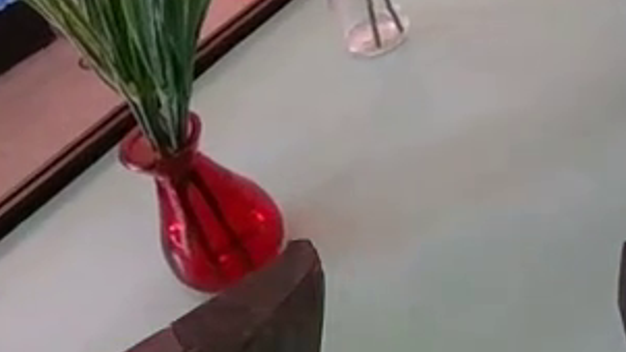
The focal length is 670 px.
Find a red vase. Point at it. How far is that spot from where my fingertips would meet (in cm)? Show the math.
Where the fingertips would meet: pixel (476, 270), depth ≈ 11.0 cm
Red vase: pixel (212, 218), depth ≈ 35.9 cm
Ahead = object depth − fingertip depth = 35.9 − 11.0 = 24.9 cm
Right of the fingertips ≈ -11.8 cm
Down from the fingertips ≈ 1.6 cm
Total distance = √(ahead² + right² + down²) = √(24.9² + (-11.8)² + 1.6²) = 27.6 cm
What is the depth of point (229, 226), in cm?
36.5
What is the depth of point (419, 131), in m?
0.449
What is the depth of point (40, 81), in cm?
240.1
